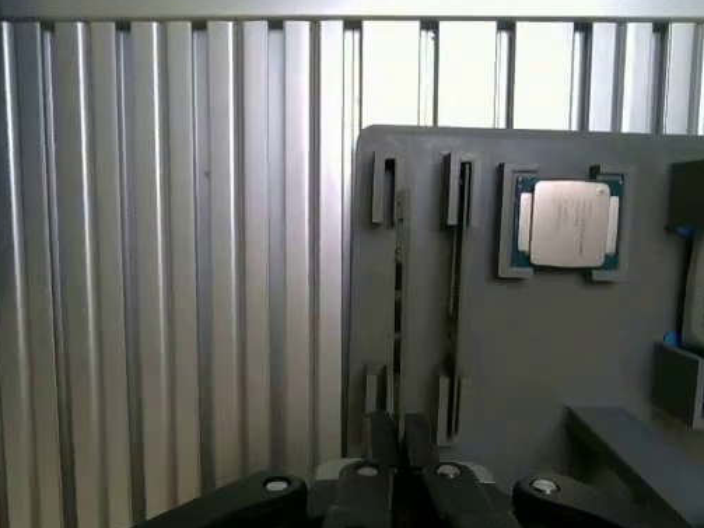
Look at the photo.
What's the distance from my viewpoint to the grey holder at (x=560, y=348)?

about 29 cm

How far do you reckon the spot at pixel (x=195, y=353) is from the ram at (x=399, y=299)?

about 12 cm

the camera and the ram at (x=399, y=299) more than 51 cm apart? Return a boolean.

false

Quick check: how far is the grey holder at (x=560, y=348) from the processor chip at (x=567, y=224)?

about 7 cm

What's the camera's distance to the spot at pixel (x=384, y=343)?

about 29 cm

Estimate the distance that separates the spot at pixel (x=640, y=423) and the spot at pixel (x=277, y=219).

about 21 cm

